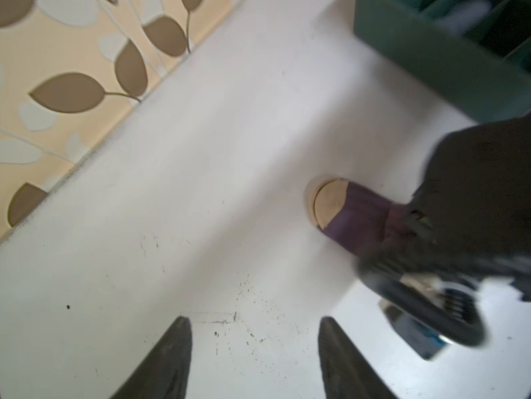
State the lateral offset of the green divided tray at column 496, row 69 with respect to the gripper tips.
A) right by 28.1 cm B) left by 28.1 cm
A
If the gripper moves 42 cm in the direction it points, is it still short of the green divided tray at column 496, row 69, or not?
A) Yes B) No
B
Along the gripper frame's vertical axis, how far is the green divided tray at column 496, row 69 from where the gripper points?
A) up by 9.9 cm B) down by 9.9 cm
A
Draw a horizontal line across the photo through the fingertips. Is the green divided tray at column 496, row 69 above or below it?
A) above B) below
A
